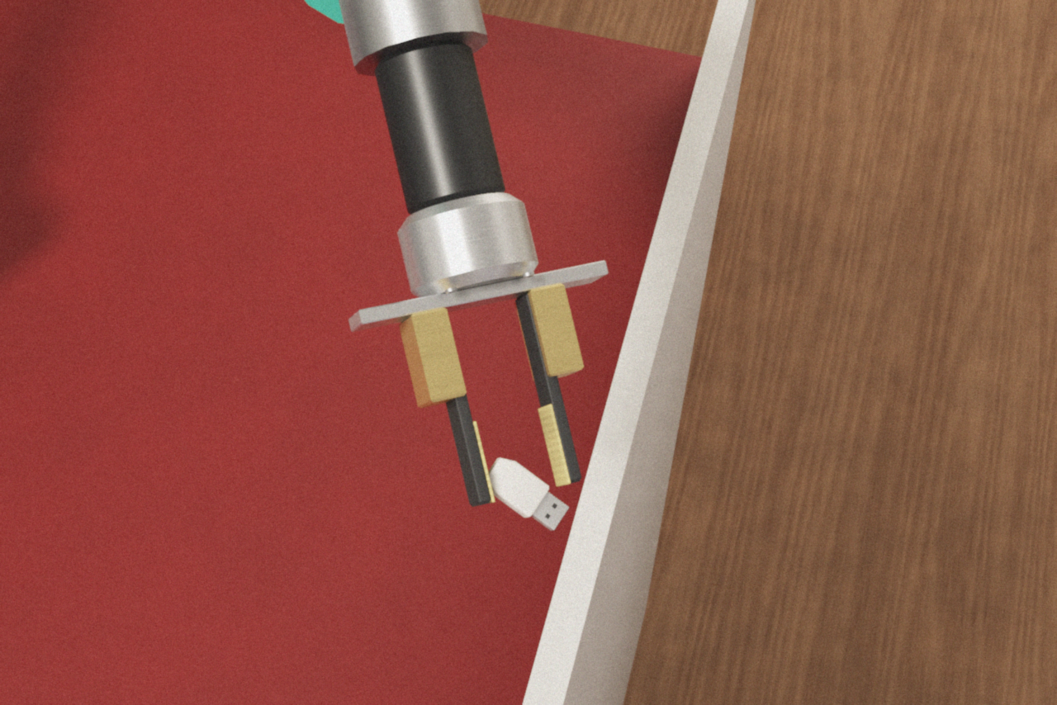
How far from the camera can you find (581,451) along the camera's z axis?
1199 mm

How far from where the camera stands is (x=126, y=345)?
1.24m

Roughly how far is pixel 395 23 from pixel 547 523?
21.7cm

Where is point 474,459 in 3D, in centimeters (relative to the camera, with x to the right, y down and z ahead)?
(-2.2, 4.4, 74.7)

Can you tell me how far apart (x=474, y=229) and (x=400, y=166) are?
1.88 inches

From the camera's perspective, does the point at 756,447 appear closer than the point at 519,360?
No

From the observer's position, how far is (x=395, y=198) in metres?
1.33

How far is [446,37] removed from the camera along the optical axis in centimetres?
75.6

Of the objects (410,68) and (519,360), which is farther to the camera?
(519,360)

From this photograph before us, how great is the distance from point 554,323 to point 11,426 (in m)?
0.56

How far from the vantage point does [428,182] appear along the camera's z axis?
29.55 inches

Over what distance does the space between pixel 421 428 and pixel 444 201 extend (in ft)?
1.54

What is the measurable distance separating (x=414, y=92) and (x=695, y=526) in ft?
5.00

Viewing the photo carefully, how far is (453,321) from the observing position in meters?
1.26

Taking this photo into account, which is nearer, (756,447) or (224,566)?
(224,566)

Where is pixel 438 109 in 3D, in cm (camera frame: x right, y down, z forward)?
(-3.7, -10.1, 75.1)

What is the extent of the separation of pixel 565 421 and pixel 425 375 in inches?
2.50

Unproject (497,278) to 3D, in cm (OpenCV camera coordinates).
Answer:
(-1.3, -3.0, 74.6)

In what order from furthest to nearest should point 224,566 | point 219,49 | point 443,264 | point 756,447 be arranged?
point 756,447 → point 219,49 → point 224,566 → point 443,264

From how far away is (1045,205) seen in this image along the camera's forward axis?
2.57 metres

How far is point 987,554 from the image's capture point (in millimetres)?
2213

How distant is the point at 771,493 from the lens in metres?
2.25

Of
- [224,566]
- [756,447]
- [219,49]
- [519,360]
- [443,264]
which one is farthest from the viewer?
[756,447]
